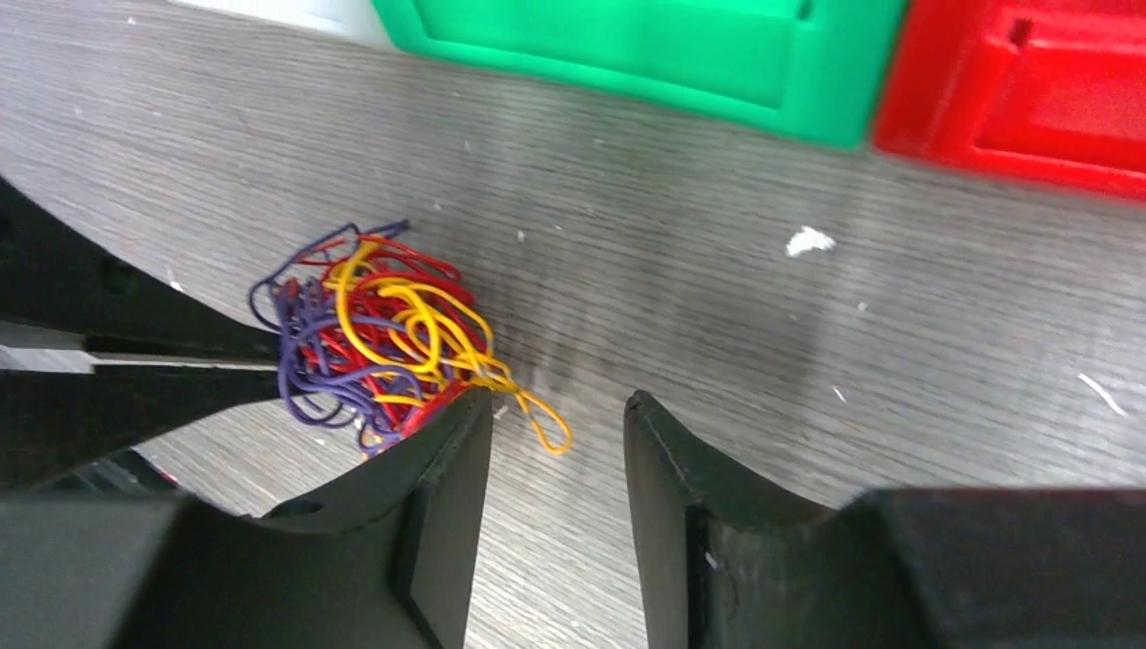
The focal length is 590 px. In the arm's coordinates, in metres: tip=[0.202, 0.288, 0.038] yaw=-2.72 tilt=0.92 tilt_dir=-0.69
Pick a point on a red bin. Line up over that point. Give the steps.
Red bin: pixel (1016, 80)
Going straight down, the gripper lands at: (602, 386)
Gap right in the picture ≈ 0.089 m
Gap up in the picture ≈ 0.060 m
Picture right, in the arm's axes = (cos(yaw), sin(yaw)) = (cos(-2.72), sin(-2.72)) = (-0.912, -0.409)
Picture up, in the arm's axes = (-sin(yaw), cos(yaw)) = (0.409, -0.912)
Move = gap right × picture right + gap up × picture up = 0.089 × (-0.912, -0.409) + 0.060 × (0.409, -0.912) = (-0.057, -0.091) m
Goal = tip + move = (0.202, 0.288) + (-0.057, -0.091) = (0.145, 0.197) m
Distance to move = √((-0.057)² + (-0.091)²) = 0.107 m
Lined up before the move (within 0.02 m)? 0.107 ≥ 0.02, so no
